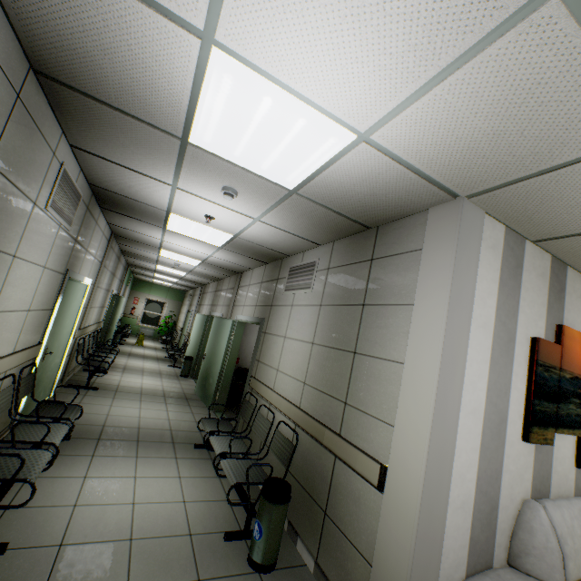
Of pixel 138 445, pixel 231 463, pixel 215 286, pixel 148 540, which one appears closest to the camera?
pixel 148 540

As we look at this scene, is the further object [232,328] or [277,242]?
[232,328]

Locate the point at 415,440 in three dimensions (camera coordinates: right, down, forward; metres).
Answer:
(0.87, 1.05, 2.03)

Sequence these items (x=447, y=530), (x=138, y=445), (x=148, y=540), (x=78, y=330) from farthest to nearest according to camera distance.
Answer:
(x=78, y=330) → (x=138, y=445) → (x=148, y=540) → (x=447, y=530)

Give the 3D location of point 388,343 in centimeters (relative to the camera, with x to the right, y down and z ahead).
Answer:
(85, 46, 252)

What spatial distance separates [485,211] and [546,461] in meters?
2.34

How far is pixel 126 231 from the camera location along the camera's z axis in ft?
19.4

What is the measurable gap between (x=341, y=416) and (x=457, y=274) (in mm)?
1654

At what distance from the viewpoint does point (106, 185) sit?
3.66 metres

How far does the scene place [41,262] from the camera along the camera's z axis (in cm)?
306

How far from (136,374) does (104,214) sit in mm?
4994

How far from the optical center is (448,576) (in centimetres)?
203

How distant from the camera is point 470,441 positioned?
2.19 meters

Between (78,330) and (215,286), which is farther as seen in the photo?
(215,286)

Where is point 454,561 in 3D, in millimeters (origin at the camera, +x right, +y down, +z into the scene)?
(1160, 1918, 2057)

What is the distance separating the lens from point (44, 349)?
13.3 ft

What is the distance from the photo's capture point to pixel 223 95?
69.8 inches

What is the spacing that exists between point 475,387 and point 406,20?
91.9 inches

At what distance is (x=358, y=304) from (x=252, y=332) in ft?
16.3

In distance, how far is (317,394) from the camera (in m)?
3.24

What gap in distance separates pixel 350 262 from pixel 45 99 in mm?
3025

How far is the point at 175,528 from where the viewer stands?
272 cm

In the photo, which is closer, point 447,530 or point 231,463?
point 447,530
